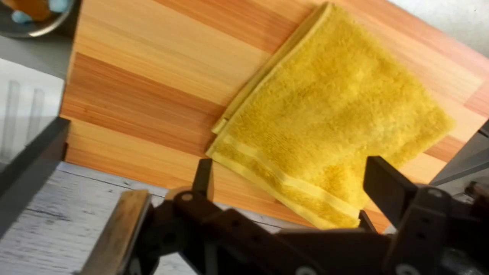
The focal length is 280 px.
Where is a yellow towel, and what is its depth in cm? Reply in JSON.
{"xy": [335, 110], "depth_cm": 25.6}
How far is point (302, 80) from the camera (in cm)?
25.1
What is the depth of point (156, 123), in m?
0.256
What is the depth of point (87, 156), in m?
0.266
